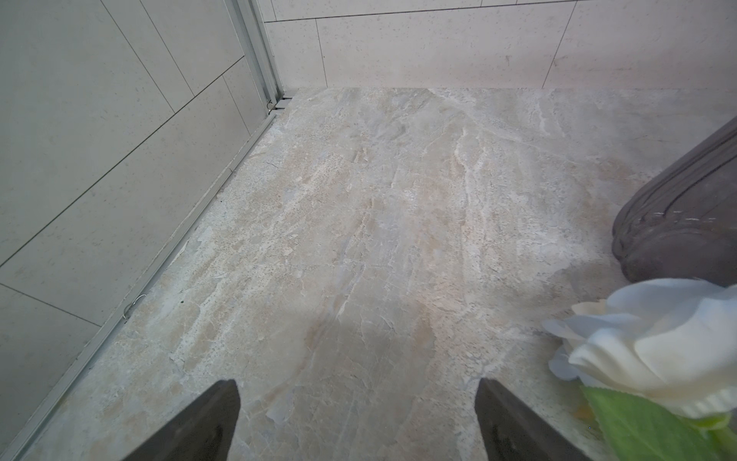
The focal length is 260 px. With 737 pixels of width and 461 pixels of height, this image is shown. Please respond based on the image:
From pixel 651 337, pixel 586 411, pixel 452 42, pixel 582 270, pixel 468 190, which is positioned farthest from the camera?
pixel 452 42

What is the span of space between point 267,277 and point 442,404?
0.477 ft

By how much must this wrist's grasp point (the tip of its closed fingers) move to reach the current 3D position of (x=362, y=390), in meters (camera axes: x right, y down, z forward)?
(0.002, 0.032, 0.057)

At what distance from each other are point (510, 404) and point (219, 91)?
40.7 cm

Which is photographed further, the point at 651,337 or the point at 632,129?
the point at 632,129

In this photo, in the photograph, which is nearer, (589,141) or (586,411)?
(586,411)

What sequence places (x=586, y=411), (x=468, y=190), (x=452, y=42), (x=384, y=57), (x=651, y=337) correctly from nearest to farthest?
(x=651, y=337) → (x=586, y=411) → (x=468, y=190) → (x=452, y=42) → (x=384, y=57)

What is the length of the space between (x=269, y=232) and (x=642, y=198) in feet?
0.881

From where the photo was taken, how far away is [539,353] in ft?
0.498

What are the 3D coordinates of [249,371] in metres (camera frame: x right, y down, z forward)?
(-0.070, 0.079, 0.166)

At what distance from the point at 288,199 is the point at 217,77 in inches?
7.93

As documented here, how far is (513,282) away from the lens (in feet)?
0.583

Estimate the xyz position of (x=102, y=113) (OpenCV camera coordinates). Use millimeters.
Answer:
(-223, -104, 225)

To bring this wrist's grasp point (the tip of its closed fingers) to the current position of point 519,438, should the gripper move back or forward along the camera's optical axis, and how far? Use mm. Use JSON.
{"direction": "back", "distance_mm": 26}

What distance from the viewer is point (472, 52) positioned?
326 millimetres

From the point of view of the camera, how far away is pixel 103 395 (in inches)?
6.62

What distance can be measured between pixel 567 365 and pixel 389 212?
0.150 meters

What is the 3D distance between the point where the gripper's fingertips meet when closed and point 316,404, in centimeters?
7.2

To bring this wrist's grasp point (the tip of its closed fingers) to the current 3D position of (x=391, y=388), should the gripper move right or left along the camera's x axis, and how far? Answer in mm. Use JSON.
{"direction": "right", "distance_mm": 19}

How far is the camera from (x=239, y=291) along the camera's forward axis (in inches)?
7.91

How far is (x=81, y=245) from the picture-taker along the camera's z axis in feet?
0.734

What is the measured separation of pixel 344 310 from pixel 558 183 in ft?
0.687

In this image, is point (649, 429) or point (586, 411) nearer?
point (649, 429)

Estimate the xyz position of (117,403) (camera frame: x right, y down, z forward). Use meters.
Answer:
(-0.154, 0.097, 0.164)

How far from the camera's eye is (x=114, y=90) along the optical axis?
0.755ft

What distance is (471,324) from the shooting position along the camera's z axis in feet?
0.543

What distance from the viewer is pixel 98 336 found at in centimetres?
24.0
